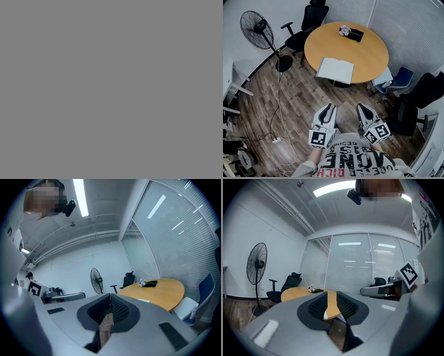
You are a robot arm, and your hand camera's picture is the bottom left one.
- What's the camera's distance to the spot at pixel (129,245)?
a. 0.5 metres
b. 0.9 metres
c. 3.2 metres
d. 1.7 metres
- d
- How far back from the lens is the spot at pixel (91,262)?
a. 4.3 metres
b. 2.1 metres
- b
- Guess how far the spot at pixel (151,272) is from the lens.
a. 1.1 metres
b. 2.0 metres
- a
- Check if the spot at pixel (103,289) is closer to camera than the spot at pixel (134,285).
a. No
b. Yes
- a
